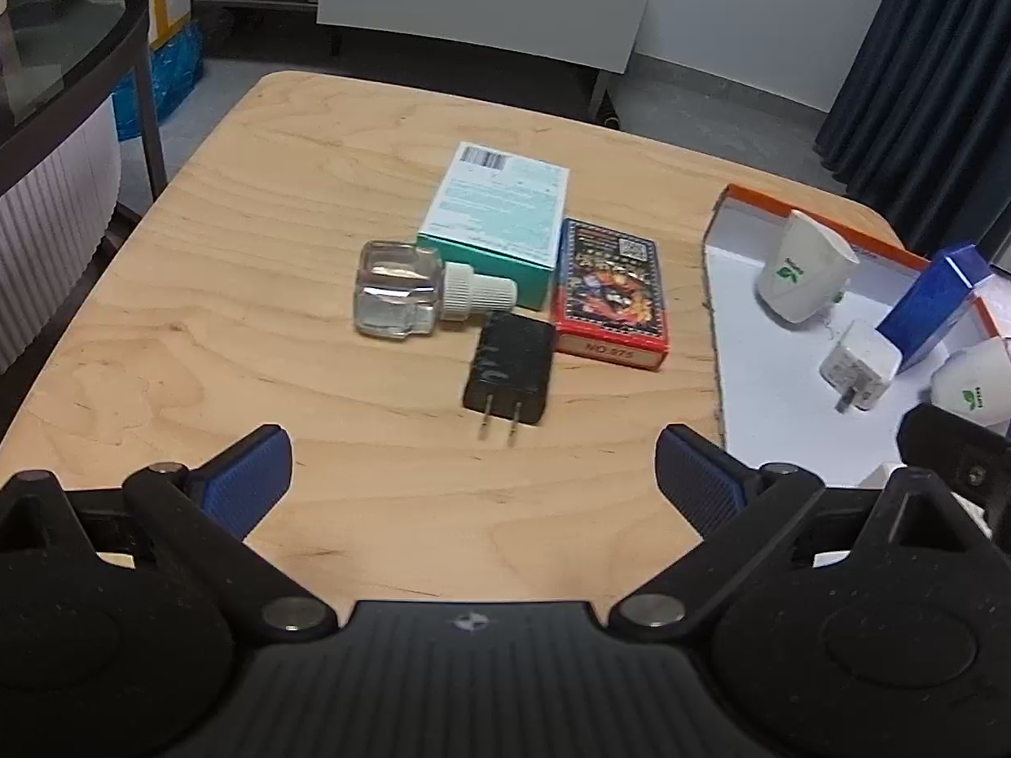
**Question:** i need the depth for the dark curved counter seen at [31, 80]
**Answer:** 12.0in

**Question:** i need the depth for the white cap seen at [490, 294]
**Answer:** 11.4in

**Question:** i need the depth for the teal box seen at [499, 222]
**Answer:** 12.4in

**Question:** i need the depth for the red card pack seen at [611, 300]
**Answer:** 12.0in

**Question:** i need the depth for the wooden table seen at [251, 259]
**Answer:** 12.1in

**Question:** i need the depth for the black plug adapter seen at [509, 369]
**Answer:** 10.2in

